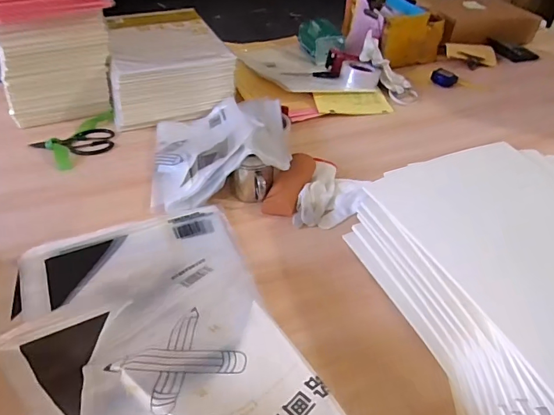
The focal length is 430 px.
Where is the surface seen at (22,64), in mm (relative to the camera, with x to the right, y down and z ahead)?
(-531, -299, 895)

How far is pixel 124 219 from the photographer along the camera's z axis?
77.8cm

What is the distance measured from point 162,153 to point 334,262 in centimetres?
43.0

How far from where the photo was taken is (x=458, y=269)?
786 millimetres

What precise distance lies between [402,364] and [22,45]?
3.024 ft

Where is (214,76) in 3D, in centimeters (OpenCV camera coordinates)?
(-14.3, -30.1, 98.1)

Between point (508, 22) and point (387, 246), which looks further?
point (508, 22)

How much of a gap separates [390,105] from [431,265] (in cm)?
66.6

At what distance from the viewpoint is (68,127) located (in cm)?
102.7

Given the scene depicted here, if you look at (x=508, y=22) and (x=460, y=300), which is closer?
(x=460, y=300)

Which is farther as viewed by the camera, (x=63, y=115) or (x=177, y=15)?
(x=177, y=15)

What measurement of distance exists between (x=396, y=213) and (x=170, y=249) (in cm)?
43.3

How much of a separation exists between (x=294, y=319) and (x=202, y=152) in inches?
14.48

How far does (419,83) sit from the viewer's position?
1208mm

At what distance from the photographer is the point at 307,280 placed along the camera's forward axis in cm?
69.7

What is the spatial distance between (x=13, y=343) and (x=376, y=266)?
1.652ft

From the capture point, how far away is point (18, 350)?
1.465ft

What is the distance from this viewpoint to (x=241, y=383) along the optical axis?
43.3 centimetres

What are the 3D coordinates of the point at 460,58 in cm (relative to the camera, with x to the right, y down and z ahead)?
(56.2, -45.9, 131.4)

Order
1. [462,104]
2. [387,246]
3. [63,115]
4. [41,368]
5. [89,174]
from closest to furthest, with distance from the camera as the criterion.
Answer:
[41,368]
[387,246]
[89,174]
[63,115]
[462,104]

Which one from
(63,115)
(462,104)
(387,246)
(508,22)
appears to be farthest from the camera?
(508,22)

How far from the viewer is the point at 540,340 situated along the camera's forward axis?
70.7cm

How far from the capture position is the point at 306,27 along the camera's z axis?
4.181 feet
